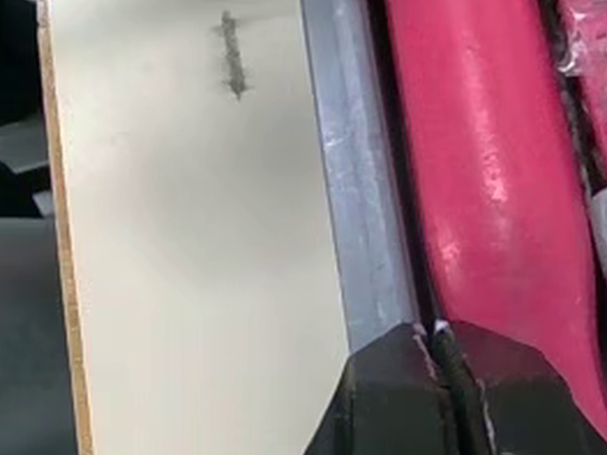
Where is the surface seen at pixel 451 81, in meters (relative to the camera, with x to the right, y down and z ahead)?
(0.019, -0.019, 0.115)

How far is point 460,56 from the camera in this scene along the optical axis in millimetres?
115

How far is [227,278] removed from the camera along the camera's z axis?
13.0cm

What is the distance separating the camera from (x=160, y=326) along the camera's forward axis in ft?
0.428

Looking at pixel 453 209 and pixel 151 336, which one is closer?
pixel 453 209

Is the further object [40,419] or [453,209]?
[40,419]

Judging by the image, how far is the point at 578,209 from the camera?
109 mm

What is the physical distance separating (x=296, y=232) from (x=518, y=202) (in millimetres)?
35

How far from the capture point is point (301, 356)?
0.404 ft

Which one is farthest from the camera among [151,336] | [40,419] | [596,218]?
[40,419]

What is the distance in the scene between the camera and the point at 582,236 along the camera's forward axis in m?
0.108

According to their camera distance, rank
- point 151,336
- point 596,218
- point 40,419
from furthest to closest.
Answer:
point 40,419
point 151,336
point 596,218

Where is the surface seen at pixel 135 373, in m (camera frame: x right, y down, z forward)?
(-0.024, 0.021, 0.130)

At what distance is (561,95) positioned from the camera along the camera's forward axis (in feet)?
0.386

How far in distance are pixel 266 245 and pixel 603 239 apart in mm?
48

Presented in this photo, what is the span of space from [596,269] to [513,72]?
0.088 feet

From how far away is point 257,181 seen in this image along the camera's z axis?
5.25 inches

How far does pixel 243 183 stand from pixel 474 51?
1.55 inches

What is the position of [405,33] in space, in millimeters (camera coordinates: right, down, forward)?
(14, -26, 121)

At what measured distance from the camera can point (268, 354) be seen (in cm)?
12.4

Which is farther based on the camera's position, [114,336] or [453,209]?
[114,336]
